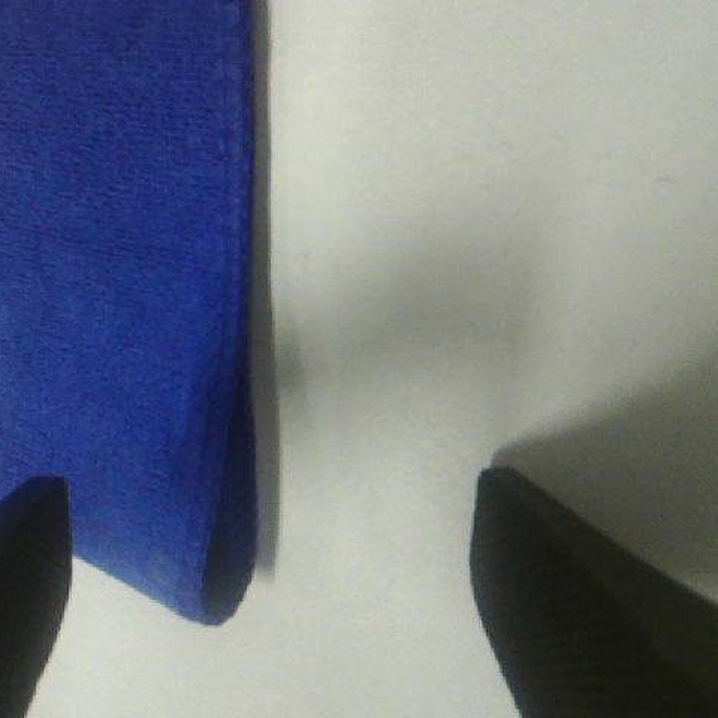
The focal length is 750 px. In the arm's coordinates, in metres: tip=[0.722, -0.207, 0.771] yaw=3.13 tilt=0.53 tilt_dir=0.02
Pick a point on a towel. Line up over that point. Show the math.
Towel: pixel (20, 175)
Going straight down, the gripper lands at: (323, 468)
Gap right in the image: about -0.067 m
Gap up in the image: about 0.046 m
Image right, in the arm's axes = (cos(yaw), sin(yaw)) = (cos(3.13), sin(3.13)) = (-1.000, 0.012)
Image up, in the arm's axes = (-sin(yaw), cos(yaw)) = (-0.012, -1.000)
Move = gap right * image right + gap up * image up = -0.067 * (-1.000, 0.012) + 0.046 * (-0.012, -1.000) = (0.066, -0.047) m
Target = tip + move = (0.722, -0.207) + (0.066, -0.047) = (0.788, -0.254) m
Distance to move = sqrt(0.066^2 + (-0.047)^2) = 0.081 m
Lined up to begin with (within 0.02 m)? 0.081 >= 0.02, so no
